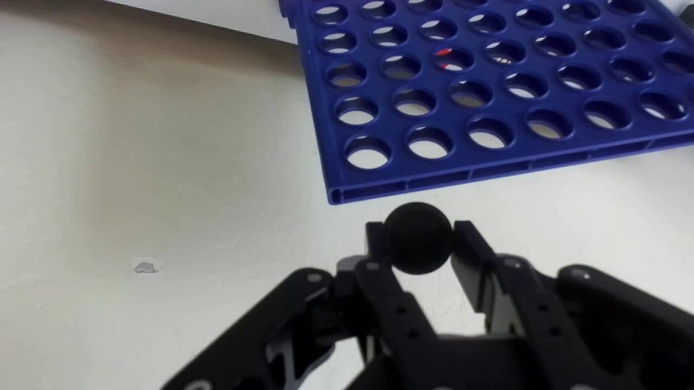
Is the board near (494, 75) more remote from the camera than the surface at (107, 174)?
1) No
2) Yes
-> 1) No
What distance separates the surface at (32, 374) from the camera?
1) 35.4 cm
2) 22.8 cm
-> 2) 22.8 cm
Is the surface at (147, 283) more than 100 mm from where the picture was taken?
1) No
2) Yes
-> 2) Yes
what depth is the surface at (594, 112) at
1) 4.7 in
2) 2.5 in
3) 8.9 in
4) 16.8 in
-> 3) 8.9 in
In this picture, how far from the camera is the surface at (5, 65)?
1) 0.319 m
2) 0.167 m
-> 1) 0.319 m
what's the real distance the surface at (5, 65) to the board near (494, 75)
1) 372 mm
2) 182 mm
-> 1) 372 mm
